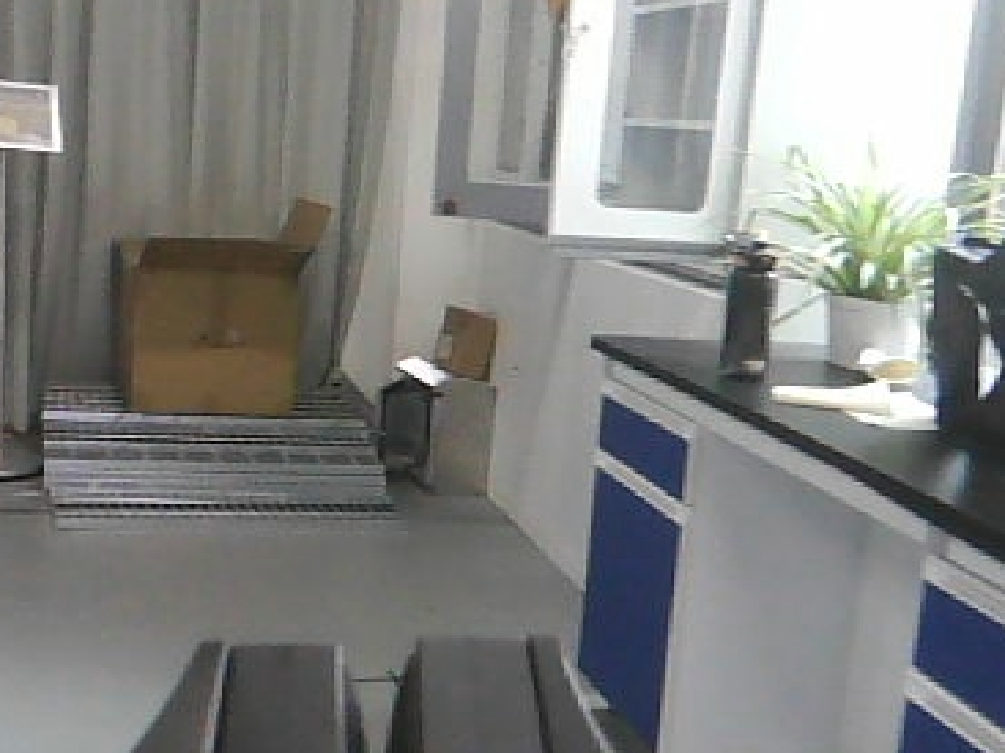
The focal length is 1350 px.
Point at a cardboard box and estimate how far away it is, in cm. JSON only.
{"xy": [209, 310], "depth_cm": 390.1}
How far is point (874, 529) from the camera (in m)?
2.229
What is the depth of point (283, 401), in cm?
401.9
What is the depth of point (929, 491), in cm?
157.4
